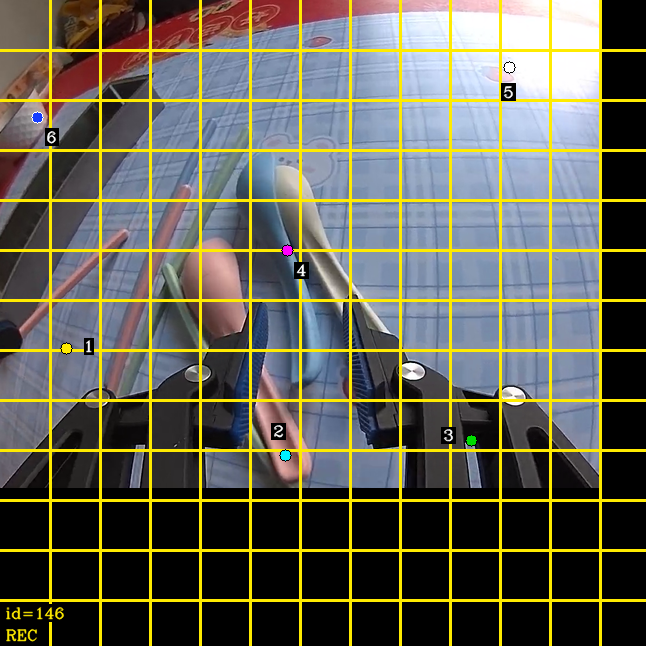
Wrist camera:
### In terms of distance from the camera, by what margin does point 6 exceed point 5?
20.6 cm

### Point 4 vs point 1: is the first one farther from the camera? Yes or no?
No

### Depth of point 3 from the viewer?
6.5 cm

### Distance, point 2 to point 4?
10.1 cm

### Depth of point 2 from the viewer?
12.5 cm

